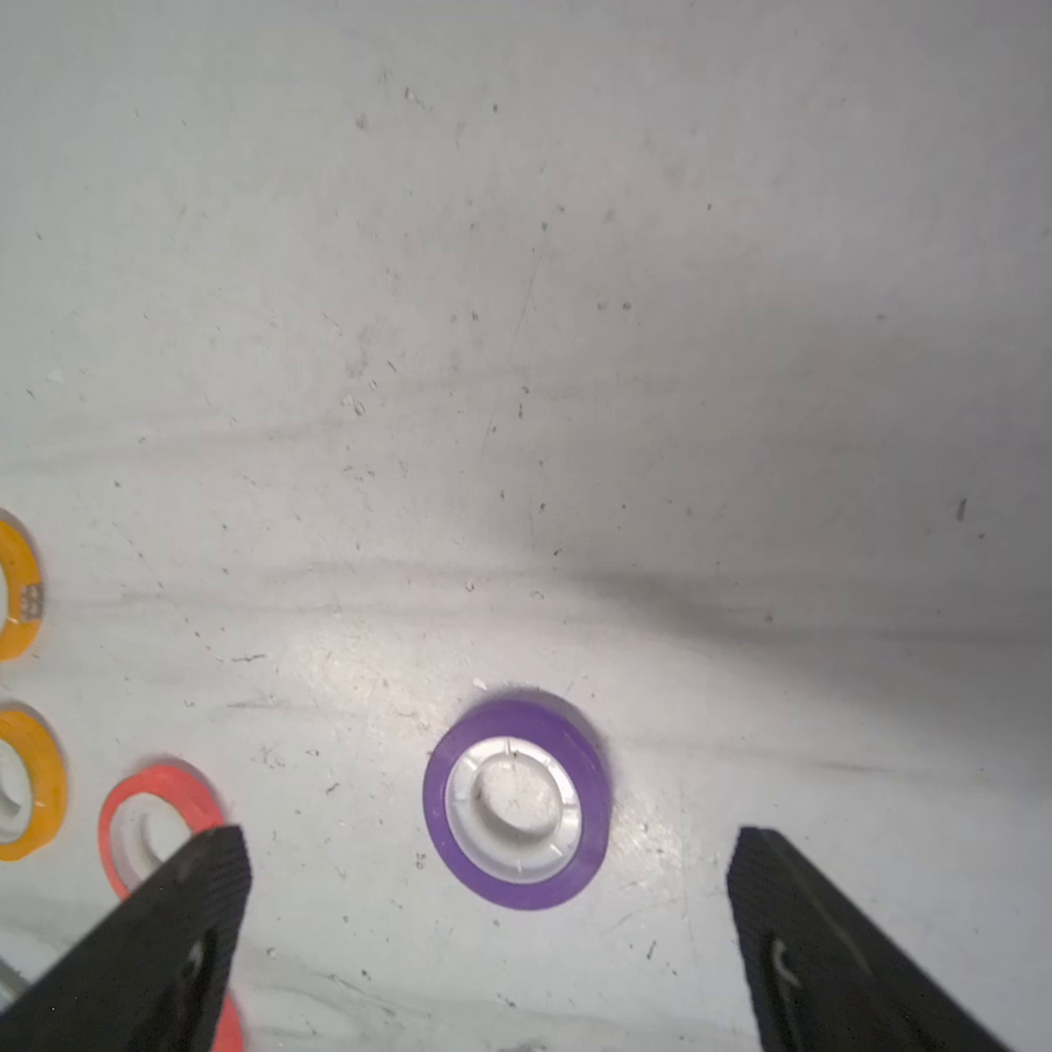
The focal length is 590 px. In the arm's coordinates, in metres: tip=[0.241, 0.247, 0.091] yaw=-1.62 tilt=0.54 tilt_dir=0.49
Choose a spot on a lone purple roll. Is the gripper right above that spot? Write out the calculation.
Lone purple roll: pixel (516, 802)
Spot straight below the gripper: (573, 714)
Error right in the image ≈ -0.018 m
Error up in the image ≈ -0.027 m
Image right, in the arm's axes = (cos(yaw), sin(yaw)) = (cos(-1.62), sin(-1.62)) = (-0.049, -0.999)
Image up, in the arm's axes = (-sin(yaw), cos(yaw)) = (0.999, -0.049)
Move = error right * image right + error up * image up = -0.018 * (-0.049, -0.999) + (-0.027) * (0.999, -0.049) = (-0.026, 0.019) m
Target = tip + move = (0.241, 0.247) + (-0.026, 0.019) = (0.215, 0.266) m
Length of the move = sqrt((-0.026)^2 + 0.019^2) = 0.032 m
Lined up (within 0.02 m)? 0.032 >= 0.02, so no
